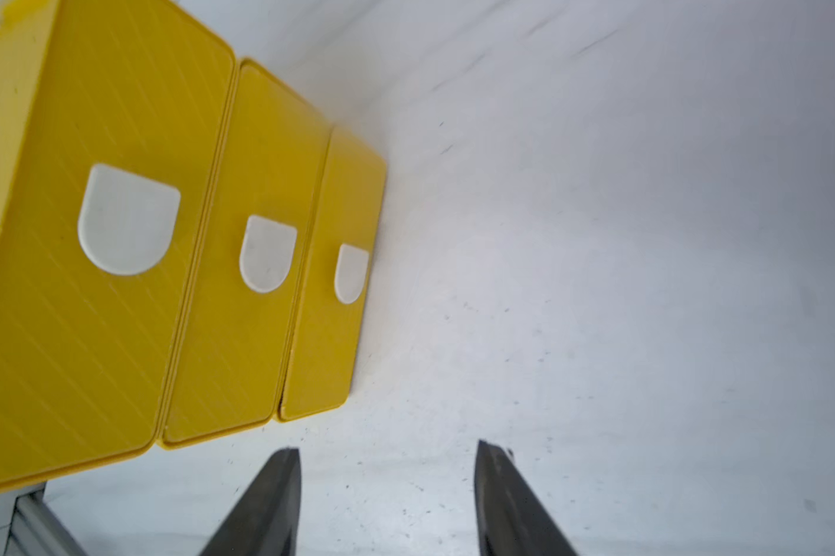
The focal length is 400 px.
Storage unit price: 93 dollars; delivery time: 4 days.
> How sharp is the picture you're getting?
It's a bit soft and hazy overall.
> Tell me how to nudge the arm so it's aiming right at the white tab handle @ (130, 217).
Left by 107 mm / up by 24 mm
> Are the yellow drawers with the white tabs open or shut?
Shut
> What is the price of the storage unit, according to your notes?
93 dollars
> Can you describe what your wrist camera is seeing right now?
A row of three yellow drawer-like fronts, each with a pale rounded tab, sits at the upper left on a white, streaky, marble-like surface. The rest of the surface is mostly bare apart from small dark specks. Two dark gripper fingertips show at the bottom edge.
